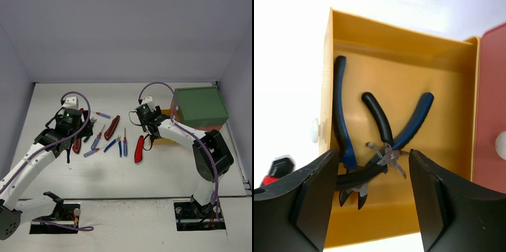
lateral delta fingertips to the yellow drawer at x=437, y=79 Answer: right: 0.078 metres
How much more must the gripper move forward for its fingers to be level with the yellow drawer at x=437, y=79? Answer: 0.125 metres
